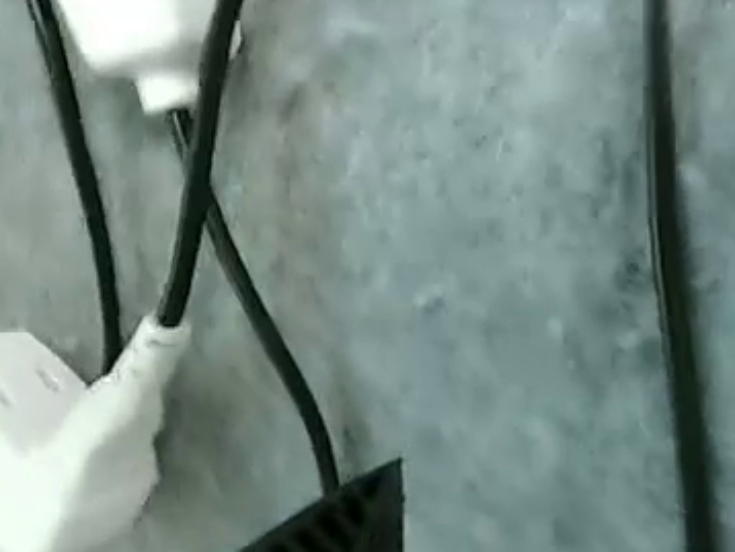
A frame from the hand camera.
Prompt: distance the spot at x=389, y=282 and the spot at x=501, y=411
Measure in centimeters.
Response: roughly 3.2 cm

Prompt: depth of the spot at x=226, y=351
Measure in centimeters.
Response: Approximately 19.2 cm.

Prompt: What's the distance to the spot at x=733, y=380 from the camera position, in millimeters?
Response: Its depth is about 148 mm.

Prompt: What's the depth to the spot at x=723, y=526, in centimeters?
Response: The camera is 15.2 cm from the spot at x=723, y=526.

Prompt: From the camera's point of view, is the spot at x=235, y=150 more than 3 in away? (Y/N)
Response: Y

